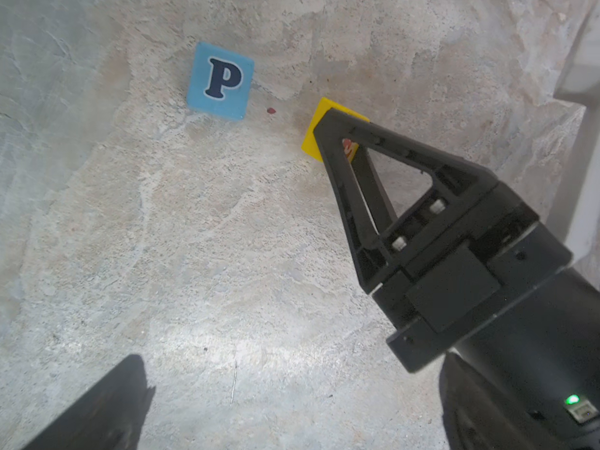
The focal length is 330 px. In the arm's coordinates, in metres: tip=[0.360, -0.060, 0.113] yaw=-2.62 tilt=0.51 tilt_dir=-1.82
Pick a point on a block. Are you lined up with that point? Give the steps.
Block: pixel (223, 71)
Spot straight below the gripper: (233, 254)
Offset right in the picture ~ -0.007 m
Offset up in the picture ~ 0.093 m
Picture right, in the arm's axes = (cos(yaw), sin(yaw)) = (cos(-2.62), sin(-2.62)) = (-0.867, -0.498)
Picture up, in the arm's axes = (-sin(yaw), cos(yaw)) = (0.498, -0.867)
Move = offset right * picture right + offset up * picture up = -0.007 * (-0.867, -0.498) + 0.093 * (0.498, -0.867) = (0.052, -0.077) m
Goal = tip + move = (0.360, -0.060) + (0.052, -0.077) = (0.412, -0.137) m
Distance to move = sqrt(0.052**2 + (-0.077)**2) = 0.093 m
Lined up (within 0.02 m)? 0.093 >= 0.02, so no
